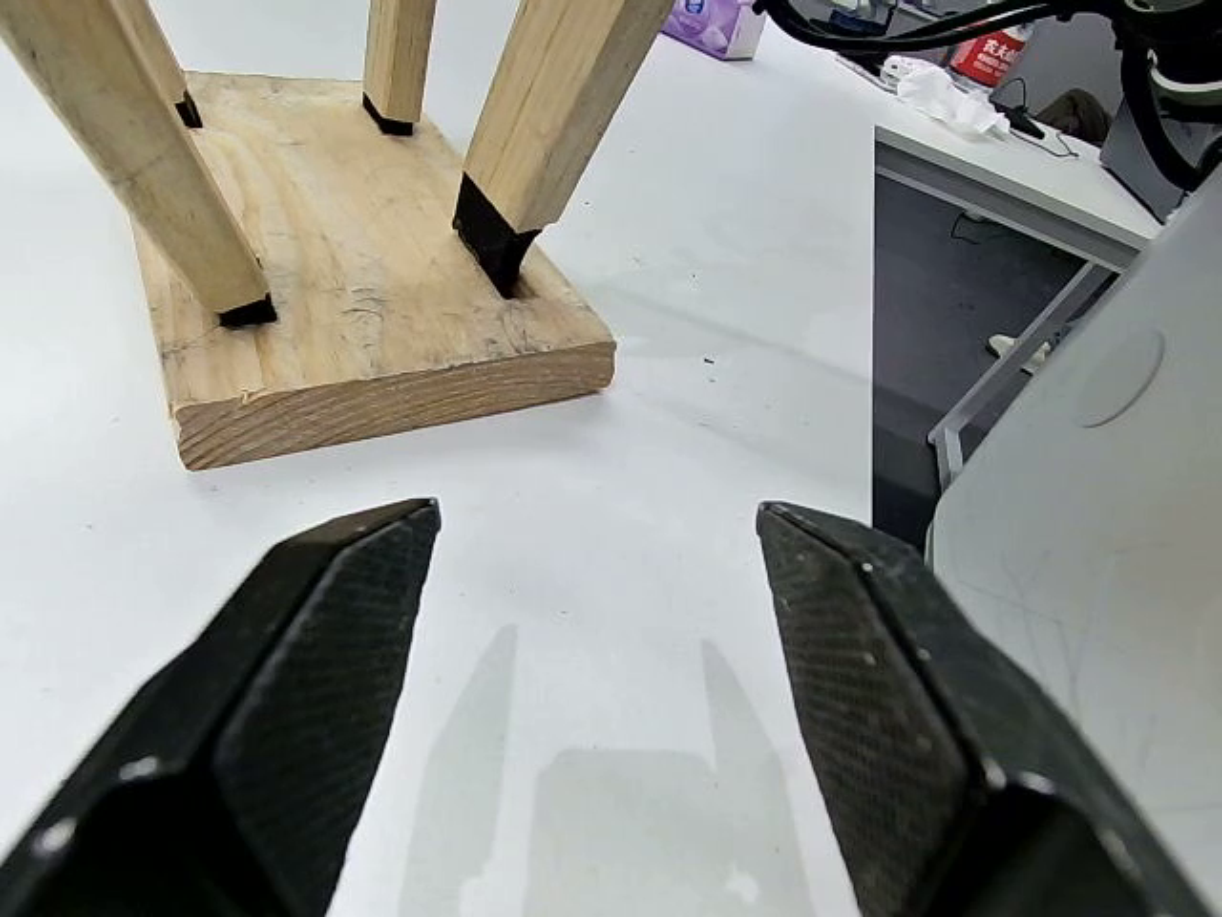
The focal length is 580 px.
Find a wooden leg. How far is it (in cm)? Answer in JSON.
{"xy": [73, 46], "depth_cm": 11.0}
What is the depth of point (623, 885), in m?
0.124
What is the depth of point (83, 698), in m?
0.119
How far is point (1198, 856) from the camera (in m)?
0.070
